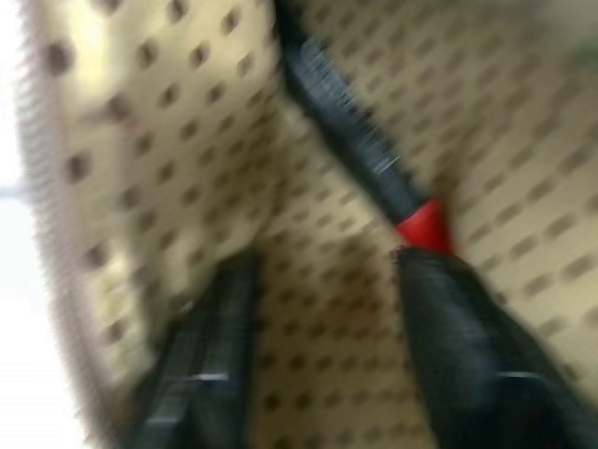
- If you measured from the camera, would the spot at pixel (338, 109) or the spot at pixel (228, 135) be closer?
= spot at pixel (228, 135)
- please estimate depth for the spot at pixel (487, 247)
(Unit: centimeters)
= 10.6
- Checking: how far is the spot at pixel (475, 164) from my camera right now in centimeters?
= 12.0
